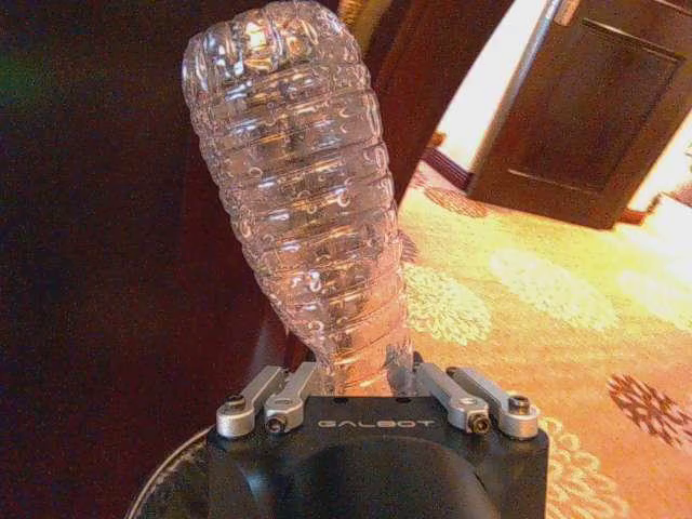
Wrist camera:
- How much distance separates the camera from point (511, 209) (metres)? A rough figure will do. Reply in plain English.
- As far as I can tell, point (511, 209) is 2.0 meters from the camera.
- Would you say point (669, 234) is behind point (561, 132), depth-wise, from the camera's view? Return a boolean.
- true
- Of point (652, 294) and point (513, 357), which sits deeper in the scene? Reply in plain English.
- Checking point (652, 294) against point (513, 357), the farther from the camera turns out to be point (652, 294).
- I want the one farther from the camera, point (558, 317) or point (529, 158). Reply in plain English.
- As for point (558, 317) and point (529, 158), the farther away is point (529, 158).
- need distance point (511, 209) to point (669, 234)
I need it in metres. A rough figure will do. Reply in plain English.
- The estimated distance from point (669, 234) to point (511, 209) is 1.3 meters.
